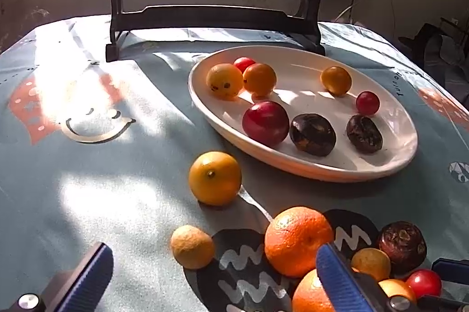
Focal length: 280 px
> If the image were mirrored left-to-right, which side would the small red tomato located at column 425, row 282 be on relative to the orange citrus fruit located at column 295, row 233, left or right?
left
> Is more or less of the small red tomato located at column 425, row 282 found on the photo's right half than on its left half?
more
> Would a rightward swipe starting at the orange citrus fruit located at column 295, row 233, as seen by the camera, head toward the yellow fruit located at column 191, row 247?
no
